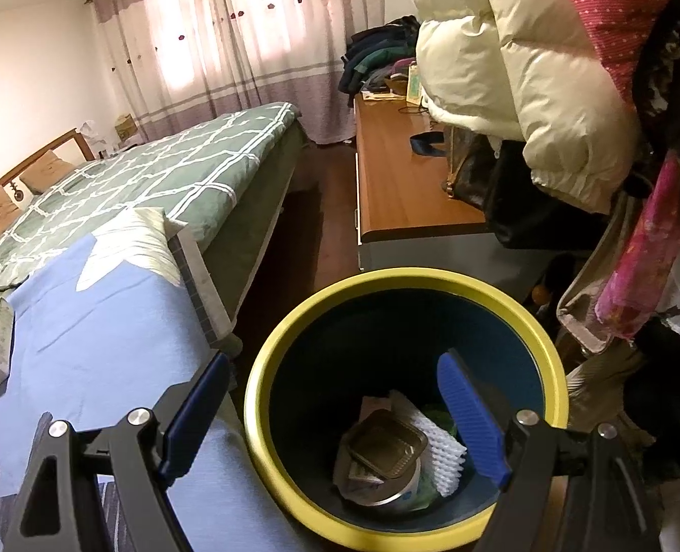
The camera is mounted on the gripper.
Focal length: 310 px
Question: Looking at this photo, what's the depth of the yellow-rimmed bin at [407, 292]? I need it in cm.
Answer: 28.3 centimetres

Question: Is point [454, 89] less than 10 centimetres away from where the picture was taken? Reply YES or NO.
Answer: NO

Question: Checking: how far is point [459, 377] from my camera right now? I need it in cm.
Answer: 9.3 centimetres

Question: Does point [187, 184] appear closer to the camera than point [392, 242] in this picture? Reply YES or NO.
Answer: NO

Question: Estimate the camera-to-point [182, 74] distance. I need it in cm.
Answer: 225.9 centimetres

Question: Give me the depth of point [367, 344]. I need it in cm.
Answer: 30.6 centimetres

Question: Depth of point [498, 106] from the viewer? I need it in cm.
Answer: 22.3 centimetres

